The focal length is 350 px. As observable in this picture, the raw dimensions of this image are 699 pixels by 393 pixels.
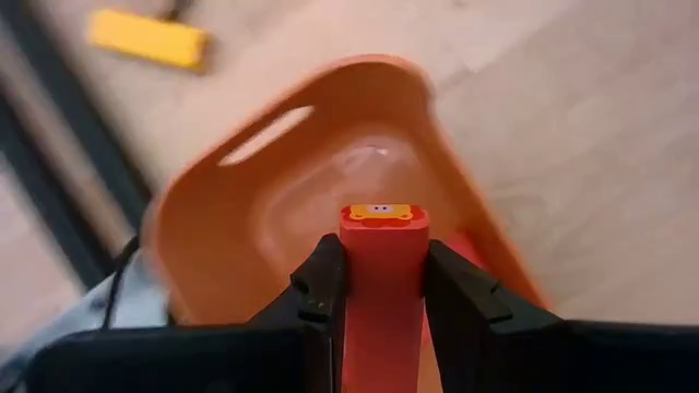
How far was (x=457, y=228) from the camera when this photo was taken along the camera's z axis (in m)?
0.204

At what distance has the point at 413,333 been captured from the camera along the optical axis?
3.89 inches

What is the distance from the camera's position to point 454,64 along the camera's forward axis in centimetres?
20.4

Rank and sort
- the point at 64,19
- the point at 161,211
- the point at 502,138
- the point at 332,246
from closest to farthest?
the point at 332,246 < the point at 161,211 < the point at 502,138 < the point at 64,19

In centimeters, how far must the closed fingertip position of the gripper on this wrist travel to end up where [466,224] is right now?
10.2

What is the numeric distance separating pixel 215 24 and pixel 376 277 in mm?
201

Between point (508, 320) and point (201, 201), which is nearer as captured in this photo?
point (508, 320)

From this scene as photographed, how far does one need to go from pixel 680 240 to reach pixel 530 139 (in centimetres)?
10.2

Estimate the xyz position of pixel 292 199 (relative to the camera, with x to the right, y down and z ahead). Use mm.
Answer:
(-37, 0, 217)

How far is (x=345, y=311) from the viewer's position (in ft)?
0.307

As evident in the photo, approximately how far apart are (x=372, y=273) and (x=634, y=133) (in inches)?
7.62

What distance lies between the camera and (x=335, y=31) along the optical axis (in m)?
0.210

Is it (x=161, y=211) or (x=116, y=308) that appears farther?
(x=116, y=308)

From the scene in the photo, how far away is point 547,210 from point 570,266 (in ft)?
0.120

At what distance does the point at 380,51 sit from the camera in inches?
8.20

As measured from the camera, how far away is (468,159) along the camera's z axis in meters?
0.208

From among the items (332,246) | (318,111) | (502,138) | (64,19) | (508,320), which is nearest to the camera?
(508,320)

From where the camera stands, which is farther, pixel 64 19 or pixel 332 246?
pixel 64 19

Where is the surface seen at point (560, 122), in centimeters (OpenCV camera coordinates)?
(11.9, -4.4, 20.1)

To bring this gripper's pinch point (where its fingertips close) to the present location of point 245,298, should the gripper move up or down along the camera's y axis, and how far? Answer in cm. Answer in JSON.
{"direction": "down", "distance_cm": 3.6}

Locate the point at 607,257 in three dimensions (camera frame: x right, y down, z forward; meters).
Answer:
(0.149, 0.033, 0.204)

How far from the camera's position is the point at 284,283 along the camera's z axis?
218 mm

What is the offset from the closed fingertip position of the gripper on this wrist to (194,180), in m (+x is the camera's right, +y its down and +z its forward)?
(-0.084, -0.028, 0.055)

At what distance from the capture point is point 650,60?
0.634 feet

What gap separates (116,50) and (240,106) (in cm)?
9.1

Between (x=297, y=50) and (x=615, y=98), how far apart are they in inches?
7.28

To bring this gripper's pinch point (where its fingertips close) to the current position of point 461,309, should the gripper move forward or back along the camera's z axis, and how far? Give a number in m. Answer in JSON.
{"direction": "back", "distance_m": 0.039}
